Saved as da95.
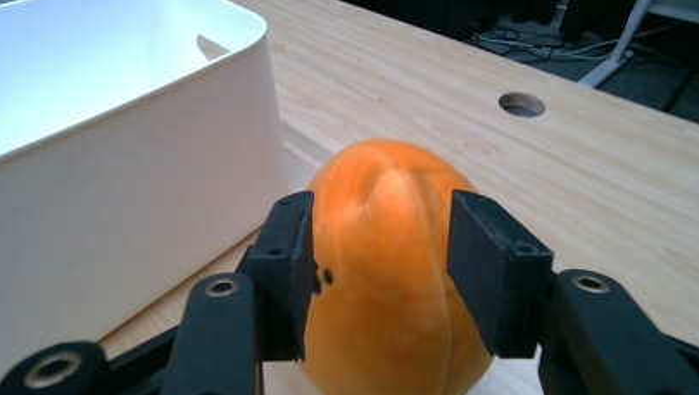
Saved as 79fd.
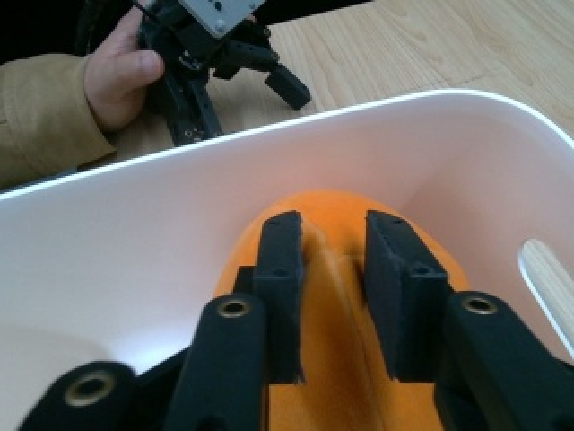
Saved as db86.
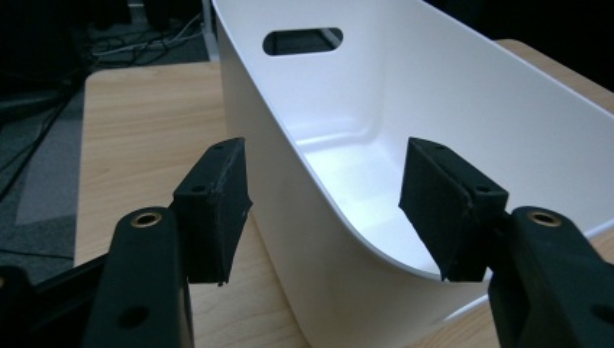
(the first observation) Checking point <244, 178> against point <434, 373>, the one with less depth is point <434, 373>.
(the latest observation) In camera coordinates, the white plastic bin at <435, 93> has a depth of 288 mm.
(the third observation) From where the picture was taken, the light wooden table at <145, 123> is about 334 mm away.
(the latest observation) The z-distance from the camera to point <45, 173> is 1044 mm.
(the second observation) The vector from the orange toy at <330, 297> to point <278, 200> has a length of 72 mm.
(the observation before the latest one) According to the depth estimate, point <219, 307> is 68 mm from the camera.
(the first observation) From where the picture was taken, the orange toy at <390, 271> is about 115 mm away.
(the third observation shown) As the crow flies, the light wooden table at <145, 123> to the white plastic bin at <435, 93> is 295 mm.
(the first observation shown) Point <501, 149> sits 364 mm from the camera.
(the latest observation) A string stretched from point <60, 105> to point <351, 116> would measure 1424 mm.
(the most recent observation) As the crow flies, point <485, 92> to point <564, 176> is 82 mm.
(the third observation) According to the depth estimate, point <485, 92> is 245 mm from the camera.
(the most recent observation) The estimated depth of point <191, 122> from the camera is 348 mm.
